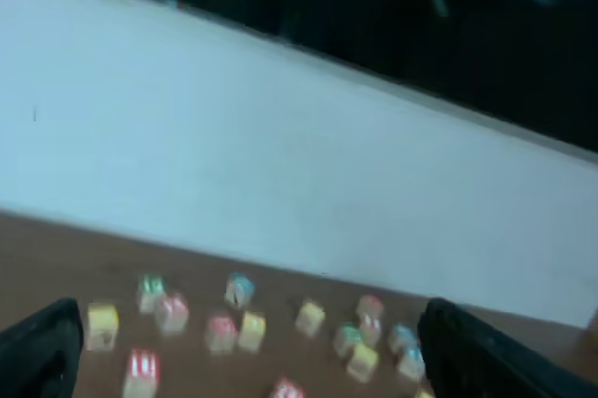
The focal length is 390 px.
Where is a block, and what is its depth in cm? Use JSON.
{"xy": [100, 312], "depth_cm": 43.8}
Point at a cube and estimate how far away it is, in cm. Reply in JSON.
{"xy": [143, 369], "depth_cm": 38.3}
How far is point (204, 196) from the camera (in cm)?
66.8
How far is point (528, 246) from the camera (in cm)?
81.8
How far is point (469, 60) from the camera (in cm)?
70.2
